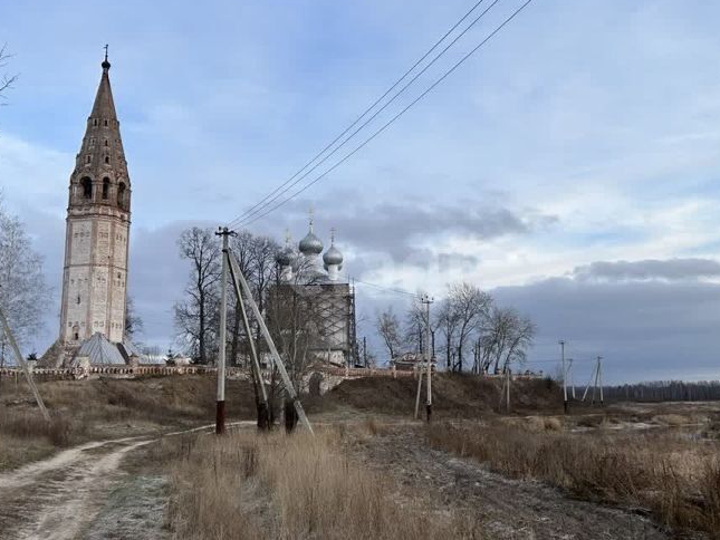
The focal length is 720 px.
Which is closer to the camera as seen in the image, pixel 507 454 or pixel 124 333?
pixel 507 454

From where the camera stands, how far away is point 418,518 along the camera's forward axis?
8.44 meters

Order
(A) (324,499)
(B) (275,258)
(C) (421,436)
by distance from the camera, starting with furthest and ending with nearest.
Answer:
(B) (275,258) > (C) (421,436) > (A) (324,499)

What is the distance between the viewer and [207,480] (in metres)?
11.8

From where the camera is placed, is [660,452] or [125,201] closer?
[660,452]

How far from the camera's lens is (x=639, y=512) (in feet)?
39.4

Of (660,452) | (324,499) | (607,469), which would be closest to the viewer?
(324,499)

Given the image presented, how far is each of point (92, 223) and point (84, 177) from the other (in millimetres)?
4472

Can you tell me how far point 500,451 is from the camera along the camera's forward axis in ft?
65.4

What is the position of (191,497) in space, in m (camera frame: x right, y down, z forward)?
(-2.54, 3.43, 10.89)

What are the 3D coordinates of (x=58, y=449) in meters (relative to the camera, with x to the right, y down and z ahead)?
(-8.65, 5.15, 20.80)

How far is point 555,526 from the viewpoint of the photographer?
1042 centimetres

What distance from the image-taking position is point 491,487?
15004 millimetres

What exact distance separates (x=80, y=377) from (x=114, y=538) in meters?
42.8

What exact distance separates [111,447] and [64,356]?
1675 inches

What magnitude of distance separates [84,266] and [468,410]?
35.5 meters

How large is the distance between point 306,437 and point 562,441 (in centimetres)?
839

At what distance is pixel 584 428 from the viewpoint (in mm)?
38037

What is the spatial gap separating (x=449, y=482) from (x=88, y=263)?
178 ft

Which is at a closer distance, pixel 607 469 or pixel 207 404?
pixel 607 469

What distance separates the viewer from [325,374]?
59601 mm

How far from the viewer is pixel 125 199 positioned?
6635 centimetres

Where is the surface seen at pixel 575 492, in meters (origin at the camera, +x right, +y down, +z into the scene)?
(4.22, 4.37, 13.95)
